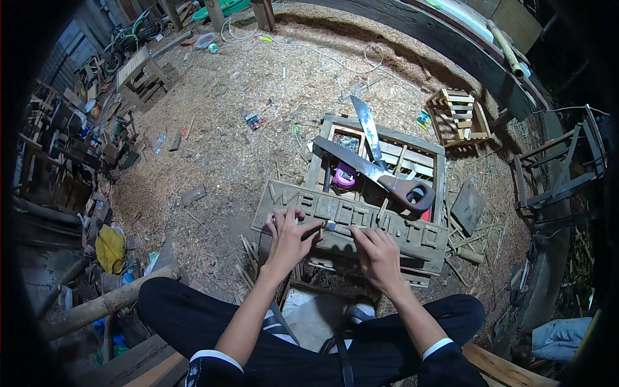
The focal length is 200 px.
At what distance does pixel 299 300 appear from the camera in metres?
0.59

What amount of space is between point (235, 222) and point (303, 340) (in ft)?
1.95

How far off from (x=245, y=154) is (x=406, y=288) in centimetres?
90.3

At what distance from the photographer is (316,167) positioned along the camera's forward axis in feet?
1.67

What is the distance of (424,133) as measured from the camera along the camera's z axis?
0.96 metres

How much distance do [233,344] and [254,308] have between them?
0.09 m

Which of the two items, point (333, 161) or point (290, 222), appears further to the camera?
point (333, 161)

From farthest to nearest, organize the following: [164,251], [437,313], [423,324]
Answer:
[164,251] > [437,313] > [423,324]

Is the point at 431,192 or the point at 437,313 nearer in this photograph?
the point at 437,313

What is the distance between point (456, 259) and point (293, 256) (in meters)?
0.93

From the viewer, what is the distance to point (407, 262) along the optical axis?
44.0 centimetres

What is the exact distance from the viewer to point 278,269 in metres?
0.36

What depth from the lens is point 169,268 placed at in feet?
2.28

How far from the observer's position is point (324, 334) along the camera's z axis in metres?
0.57

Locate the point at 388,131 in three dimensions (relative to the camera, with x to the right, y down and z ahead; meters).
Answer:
(0.208, -0.198, 0.530)

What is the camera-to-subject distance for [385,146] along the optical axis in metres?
0.54

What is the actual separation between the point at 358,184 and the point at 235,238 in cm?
64.0

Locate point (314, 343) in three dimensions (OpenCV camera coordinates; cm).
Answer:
(-0.9, 50.2, 56.0)

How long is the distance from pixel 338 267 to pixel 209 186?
2.533 feet

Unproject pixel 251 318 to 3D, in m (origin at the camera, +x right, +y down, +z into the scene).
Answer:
(-0.120, 0.219, 0.304)

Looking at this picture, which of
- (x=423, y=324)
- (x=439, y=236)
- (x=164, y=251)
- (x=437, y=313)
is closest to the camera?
(x=423, y=324)

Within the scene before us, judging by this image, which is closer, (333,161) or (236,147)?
(333,161)

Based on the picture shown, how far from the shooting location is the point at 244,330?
0.29m
